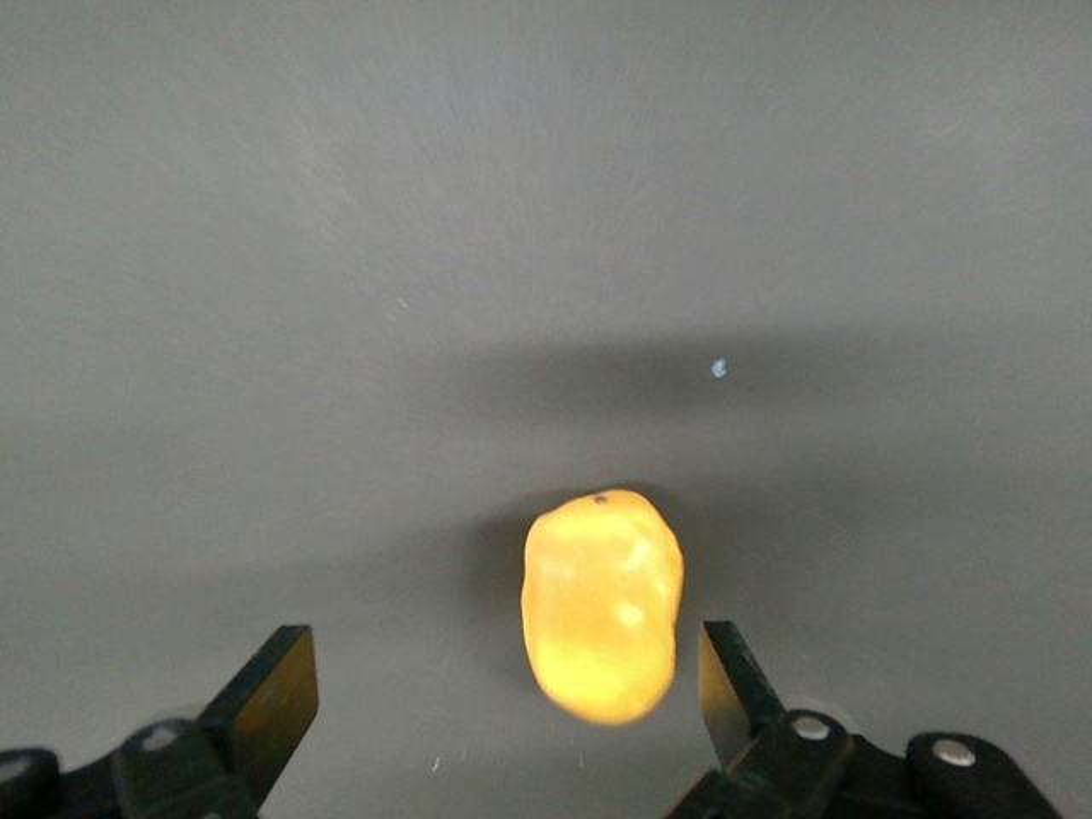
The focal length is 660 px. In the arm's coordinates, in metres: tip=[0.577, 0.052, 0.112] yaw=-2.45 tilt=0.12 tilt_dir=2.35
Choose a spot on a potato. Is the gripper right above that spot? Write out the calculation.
Potato: pixel (603, 601)
Going straight down, the gripper lands at: (523, 509)
Offset right in the image ≈ 0.029 m
Offset up in the image ≈ -0.018 m
Image right, in the arm's axes = (cos(yaw), sin(yaw)) = (cos(-2.45), sin(-2.45)) = (-0.770, -0.638)
Image up, in the arm's axes = (-sin(yaw), cos(yaw)) = (0.638, -0.770)
Move = offset right * image right + offset up * image up = 0.029 * (-0.770, -0.638) + (-0.018) * (0.638, -0.770) = (-0.034, -0.005) m
Goal = tip + move = (0.577, 0.052) + (-0.034, -0.005) = (0.543, 0.047) m
Distance to move = sqrt((-0.034)^2 + (-0.005)^2) = 0.034 m
Lined up (within 0.02 m)? 0.034 >= 0.02, so no
